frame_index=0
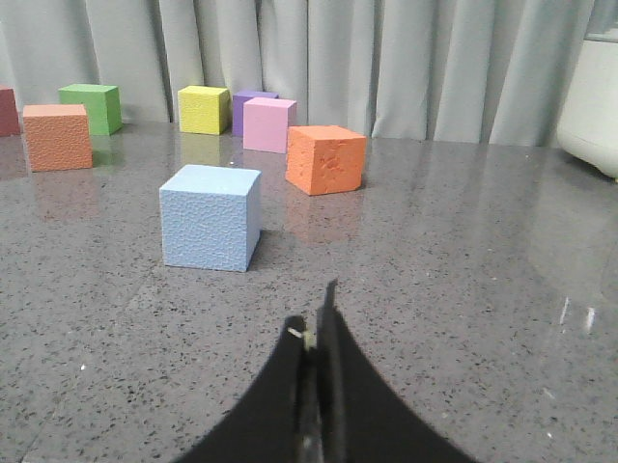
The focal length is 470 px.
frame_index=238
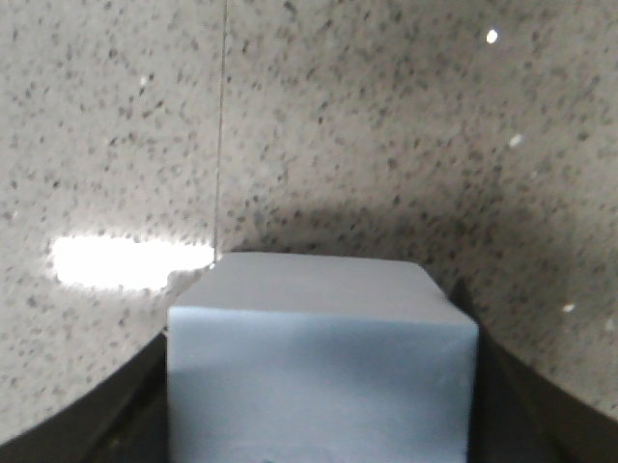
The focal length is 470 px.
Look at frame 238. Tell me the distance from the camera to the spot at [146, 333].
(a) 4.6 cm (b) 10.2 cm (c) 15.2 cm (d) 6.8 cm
(c)
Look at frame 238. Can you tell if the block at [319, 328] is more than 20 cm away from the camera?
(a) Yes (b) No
(b)
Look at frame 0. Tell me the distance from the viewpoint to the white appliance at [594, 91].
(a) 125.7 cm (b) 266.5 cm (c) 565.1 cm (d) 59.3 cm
(d)
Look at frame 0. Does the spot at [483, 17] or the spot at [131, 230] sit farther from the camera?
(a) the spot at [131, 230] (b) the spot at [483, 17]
(b)
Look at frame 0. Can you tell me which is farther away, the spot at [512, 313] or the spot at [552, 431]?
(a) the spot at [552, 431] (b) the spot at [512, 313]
(b)
